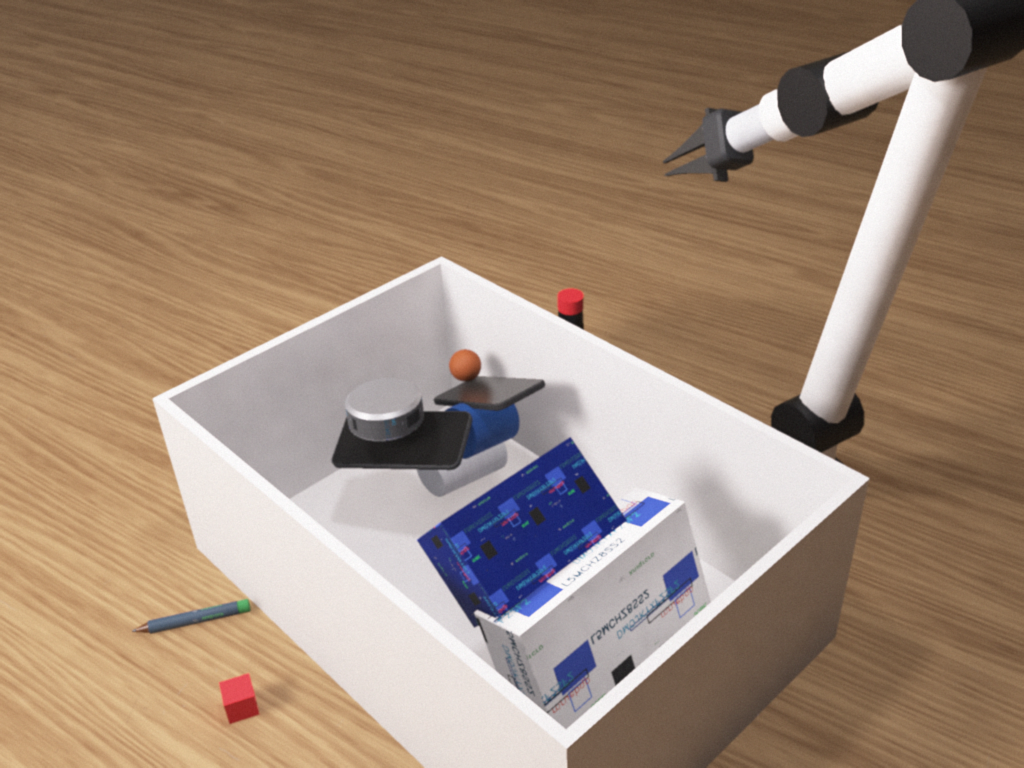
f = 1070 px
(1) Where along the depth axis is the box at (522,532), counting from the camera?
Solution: roughly 96.3 centimeters
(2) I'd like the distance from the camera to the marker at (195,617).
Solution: roughly 115.5 centimeters
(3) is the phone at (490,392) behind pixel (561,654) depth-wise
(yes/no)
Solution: yes
